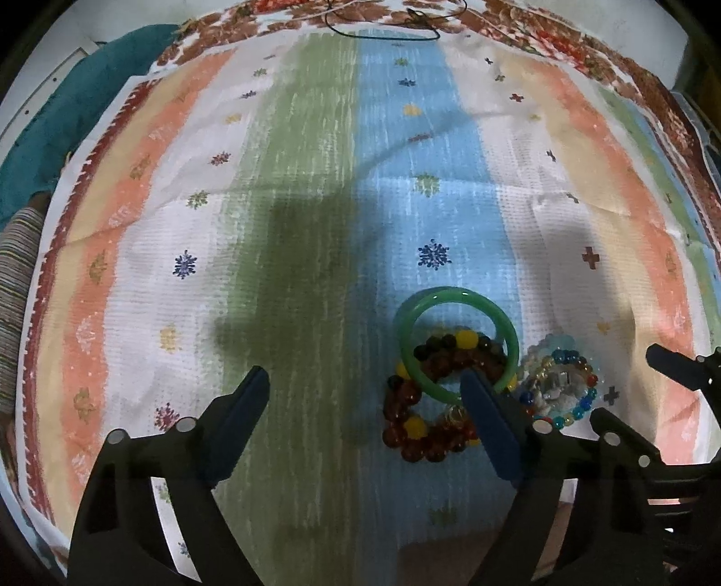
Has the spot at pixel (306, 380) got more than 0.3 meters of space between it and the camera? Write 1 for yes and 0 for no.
0
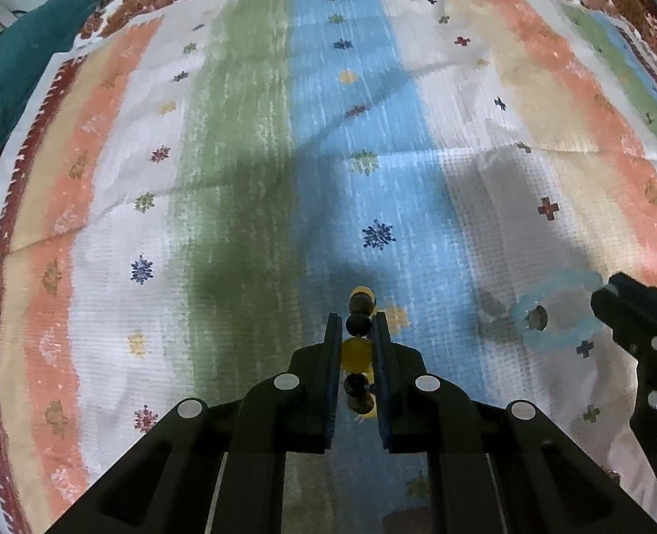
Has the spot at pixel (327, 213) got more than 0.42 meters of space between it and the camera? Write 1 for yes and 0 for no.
0
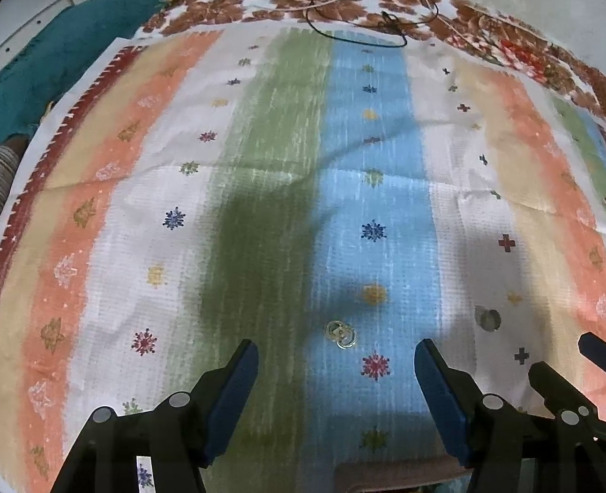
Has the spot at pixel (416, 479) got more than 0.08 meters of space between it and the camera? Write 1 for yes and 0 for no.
1
